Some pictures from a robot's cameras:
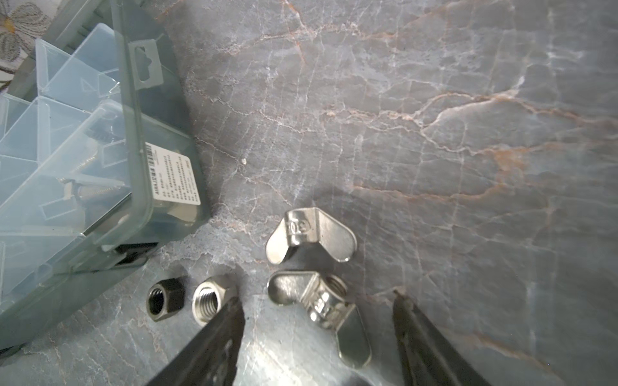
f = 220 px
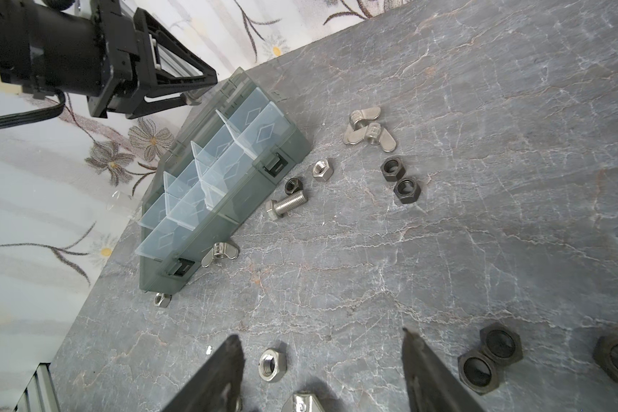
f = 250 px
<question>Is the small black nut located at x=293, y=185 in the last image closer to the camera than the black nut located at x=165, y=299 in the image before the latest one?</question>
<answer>Nope.</answer>
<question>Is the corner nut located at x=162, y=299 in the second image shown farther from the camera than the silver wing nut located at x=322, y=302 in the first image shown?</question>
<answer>Yep.</answer>
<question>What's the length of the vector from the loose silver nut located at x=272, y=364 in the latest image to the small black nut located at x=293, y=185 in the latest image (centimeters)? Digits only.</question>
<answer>18.8</answer>
